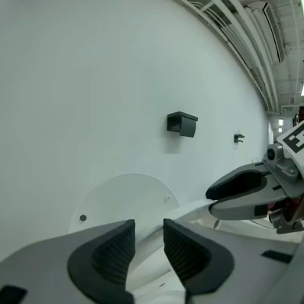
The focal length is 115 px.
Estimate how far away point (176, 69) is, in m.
0.653
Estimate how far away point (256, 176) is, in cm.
14.6
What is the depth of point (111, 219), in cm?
27.1
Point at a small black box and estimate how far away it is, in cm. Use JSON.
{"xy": [181, 123], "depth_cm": 60.3}
